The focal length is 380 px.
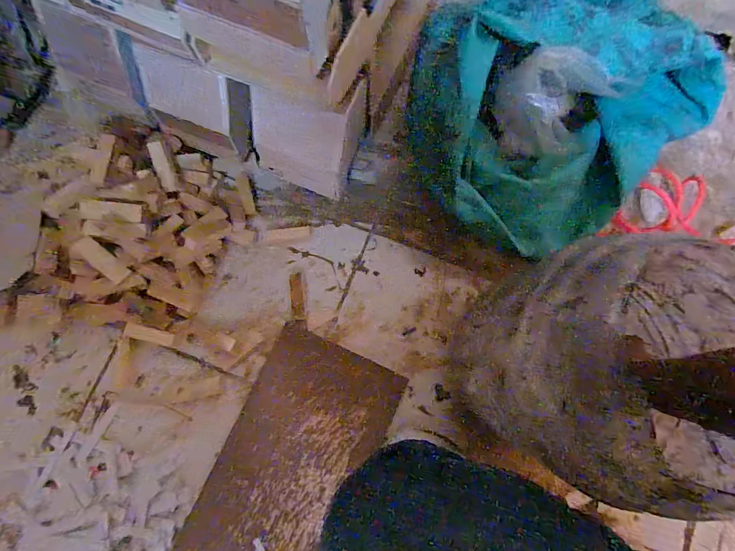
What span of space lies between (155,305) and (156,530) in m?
0.312

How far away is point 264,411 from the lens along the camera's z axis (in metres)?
0.564

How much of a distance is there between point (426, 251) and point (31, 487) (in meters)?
0.655

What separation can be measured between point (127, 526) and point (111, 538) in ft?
0.069

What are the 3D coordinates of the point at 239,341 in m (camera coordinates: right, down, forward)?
(-0.197, 0.100, 0.583)

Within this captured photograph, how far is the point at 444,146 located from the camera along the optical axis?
57.5 centimetres

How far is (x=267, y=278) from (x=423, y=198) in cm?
28.0

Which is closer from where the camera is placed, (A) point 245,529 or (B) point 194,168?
(A) point 245,529

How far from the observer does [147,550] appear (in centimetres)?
52.1

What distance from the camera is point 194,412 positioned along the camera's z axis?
565 millimetres

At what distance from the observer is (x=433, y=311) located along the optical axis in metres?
0.596

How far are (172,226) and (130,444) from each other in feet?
1.049

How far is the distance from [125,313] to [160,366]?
93 mm

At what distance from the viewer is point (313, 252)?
24.15 inches

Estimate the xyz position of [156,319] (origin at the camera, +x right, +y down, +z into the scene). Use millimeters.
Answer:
(-313, 65, 565)

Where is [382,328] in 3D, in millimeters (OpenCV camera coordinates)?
(25, 83, 596)

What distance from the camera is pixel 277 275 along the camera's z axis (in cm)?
60.0

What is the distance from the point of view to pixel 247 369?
22.72 inches

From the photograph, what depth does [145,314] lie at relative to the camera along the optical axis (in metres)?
0.556
